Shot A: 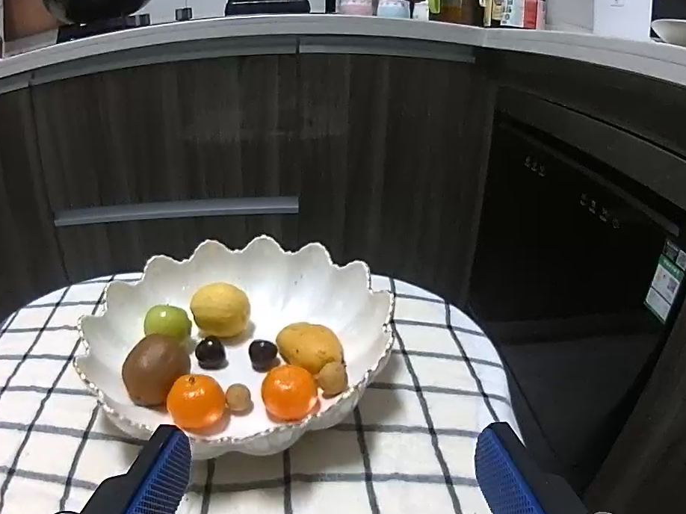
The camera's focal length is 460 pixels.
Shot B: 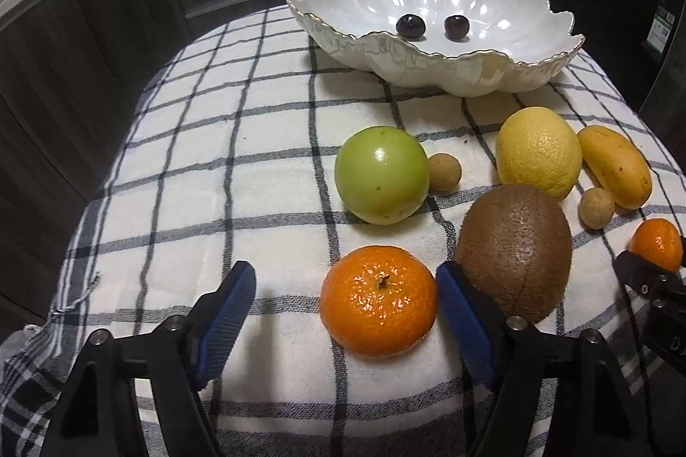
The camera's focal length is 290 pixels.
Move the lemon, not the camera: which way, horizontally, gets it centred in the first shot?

Right.

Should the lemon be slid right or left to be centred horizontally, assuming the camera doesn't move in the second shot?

Left.

